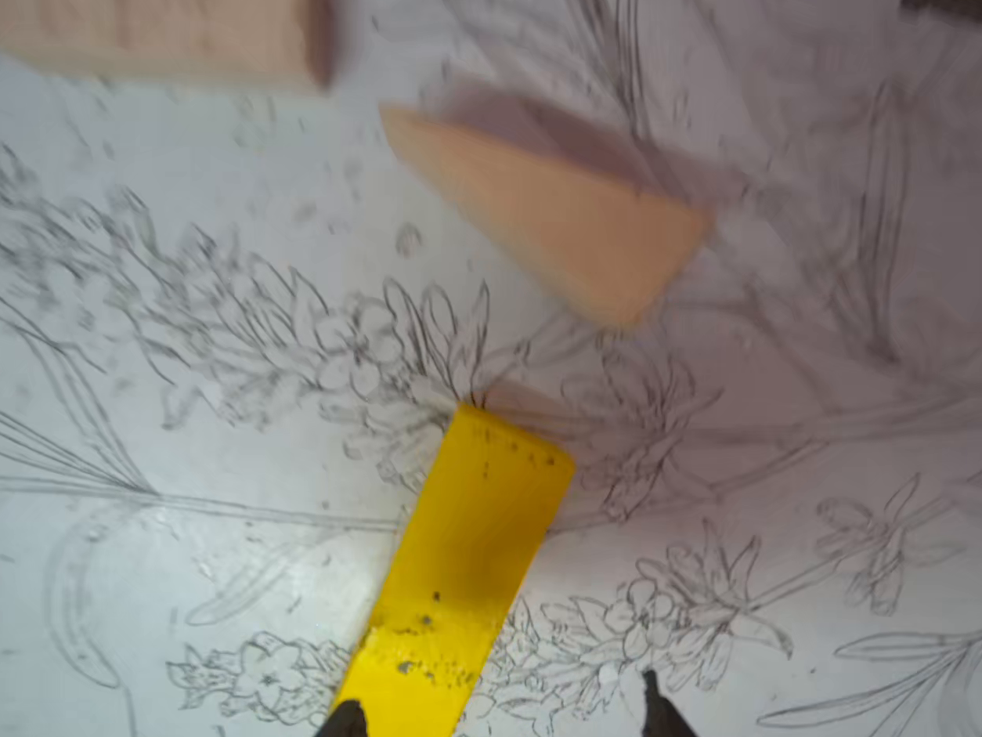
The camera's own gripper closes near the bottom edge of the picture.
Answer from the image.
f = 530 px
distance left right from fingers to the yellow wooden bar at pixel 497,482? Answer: 0.3 cm left
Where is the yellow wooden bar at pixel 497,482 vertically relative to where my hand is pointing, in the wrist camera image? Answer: 2.4 cm up
